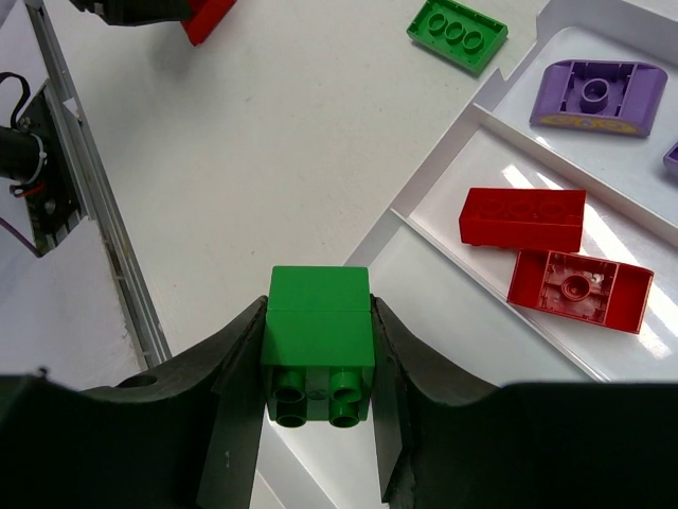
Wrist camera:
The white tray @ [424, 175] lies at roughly 269 millimeters from the camera.
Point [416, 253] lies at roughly 289 millimeters from the camera.
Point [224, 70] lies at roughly 405 millimeters from the camera.
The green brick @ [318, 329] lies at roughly 121 millimeters from the camera.
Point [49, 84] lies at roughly 567 millimeters from the camera.
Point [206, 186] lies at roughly 402 millimeters from the camera.
